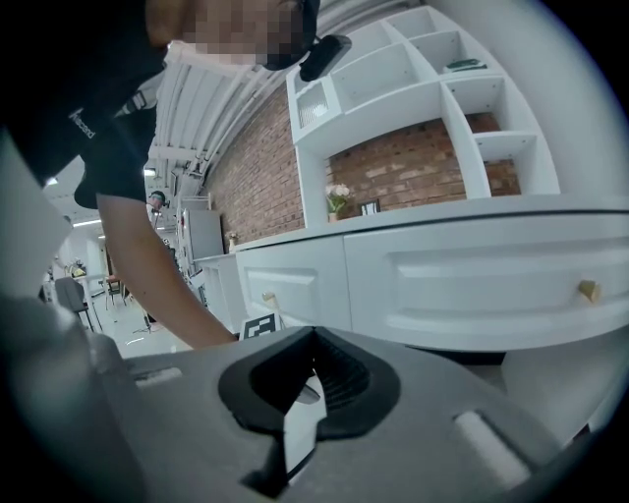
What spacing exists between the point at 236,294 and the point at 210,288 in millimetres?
583

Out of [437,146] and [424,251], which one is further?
[437,146]

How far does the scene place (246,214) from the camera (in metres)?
1.743

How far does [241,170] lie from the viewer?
173.8 cm

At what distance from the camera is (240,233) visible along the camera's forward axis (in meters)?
1.905

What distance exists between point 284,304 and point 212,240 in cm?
235.0

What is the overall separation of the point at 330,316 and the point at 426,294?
0.145m

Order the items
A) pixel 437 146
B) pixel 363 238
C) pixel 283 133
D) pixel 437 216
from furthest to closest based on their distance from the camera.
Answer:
1. pixel 283 133
2. pixel 437 146
3. pixel 363 238
4. pixel 437 216

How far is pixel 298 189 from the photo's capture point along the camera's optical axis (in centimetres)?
115.3

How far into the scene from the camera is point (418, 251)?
0.457ft

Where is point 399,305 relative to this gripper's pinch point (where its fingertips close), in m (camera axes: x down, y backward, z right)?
(0.015, -0.051, 0.105)

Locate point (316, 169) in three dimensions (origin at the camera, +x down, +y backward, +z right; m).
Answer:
(-0.467, -0.815, -0.001)

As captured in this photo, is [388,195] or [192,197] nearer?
[388,195]

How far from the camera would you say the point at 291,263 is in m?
0.271

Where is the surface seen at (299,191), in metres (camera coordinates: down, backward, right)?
(-0.463, -1.148, -0.145)

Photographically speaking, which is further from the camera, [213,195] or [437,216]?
[213,195]

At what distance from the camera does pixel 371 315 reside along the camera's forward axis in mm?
181

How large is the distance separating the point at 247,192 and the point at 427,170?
1.810 metres

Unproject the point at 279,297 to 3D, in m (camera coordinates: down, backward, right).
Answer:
(0.107, -0.310, -0.082)

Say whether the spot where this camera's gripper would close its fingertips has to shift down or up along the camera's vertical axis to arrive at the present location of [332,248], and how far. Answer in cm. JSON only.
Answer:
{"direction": "up", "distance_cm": 5.3}

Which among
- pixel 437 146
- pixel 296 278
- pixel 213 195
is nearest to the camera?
pixel 296 278

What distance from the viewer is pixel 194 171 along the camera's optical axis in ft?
7.608

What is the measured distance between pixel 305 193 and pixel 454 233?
2.272 ft

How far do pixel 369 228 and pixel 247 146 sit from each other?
2167mm

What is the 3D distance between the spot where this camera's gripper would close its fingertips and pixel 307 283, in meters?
0.145

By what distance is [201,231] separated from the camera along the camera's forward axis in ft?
6.266

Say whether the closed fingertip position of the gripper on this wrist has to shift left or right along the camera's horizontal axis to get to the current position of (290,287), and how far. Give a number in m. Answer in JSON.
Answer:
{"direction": "left", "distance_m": 0.045}
